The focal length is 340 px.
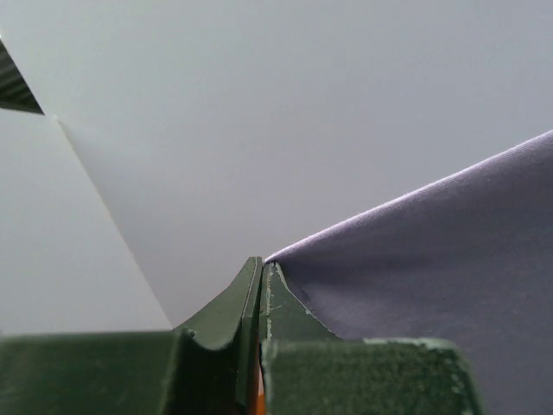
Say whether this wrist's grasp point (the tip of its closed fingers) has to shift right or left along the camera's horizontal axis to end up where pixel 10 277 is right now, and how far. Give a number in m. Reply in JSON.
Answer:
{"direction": "left", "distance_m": 0.352}

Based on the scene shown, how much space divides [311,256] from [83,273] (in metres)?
0.53

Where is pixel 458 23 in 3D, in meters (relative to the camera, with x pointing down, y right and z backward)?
(-0.257, 0.243, -0.458)

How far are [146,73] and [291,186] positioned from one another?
306mm

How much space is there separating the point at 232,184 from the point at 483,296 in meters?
0.46

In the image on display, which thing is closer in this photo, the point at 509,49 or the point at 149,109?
the point at 509,49

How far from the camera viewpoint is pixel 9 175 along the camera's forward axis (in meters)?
0.49

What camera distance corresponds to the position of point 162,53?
54.2 centimetres

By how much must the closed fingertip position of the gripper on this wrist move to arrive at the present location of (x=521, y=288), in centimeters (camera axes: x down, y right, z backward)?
(1.4, 12.6, -1.5)

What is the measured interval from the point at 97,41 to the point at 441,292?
25.17 inches

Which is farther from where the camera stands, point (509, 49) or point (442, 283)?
point (509, 49)

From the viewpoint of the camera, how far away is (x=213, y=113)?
552 millimetres

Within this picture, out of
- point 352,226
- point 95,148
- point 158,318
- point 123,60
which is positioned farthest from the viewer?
point 158,318

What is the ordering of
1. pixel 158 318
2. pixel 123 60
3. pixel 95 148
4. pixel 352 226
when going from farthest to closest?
pixel 158 318, pixel 95 148, pixel 123 60, pixel 352 226

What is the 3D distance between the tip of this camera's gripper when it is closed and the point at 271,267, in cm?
2.2

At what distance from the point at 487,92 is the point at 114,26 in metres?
0.59

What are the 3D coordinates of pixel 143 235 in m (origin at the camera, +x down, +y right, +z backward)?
(0.048, -0.263, -0.640)

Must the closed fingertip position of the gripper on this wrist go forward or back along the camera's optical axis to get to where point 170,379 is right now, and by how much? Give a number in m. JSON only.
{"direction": "back", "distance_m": 0.116}

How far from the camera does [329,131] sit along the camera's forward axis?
0.53 meters

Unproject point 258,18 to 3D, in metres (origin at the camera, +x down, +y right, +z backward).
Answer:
(-0.288, -0.035, -0.503)

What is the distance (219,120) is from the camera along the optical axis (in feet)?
1.81

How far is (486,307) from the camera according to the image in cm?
17.1

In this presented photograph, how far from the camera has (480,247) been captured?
0.16 metres

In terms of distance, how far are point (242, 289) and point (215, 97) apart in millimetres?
495

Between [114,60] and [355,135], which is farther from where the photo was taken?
[114,60]

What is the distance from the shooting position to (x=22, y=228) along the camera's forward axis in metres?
0.48

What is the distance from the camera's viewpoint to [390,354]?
32 millimetres
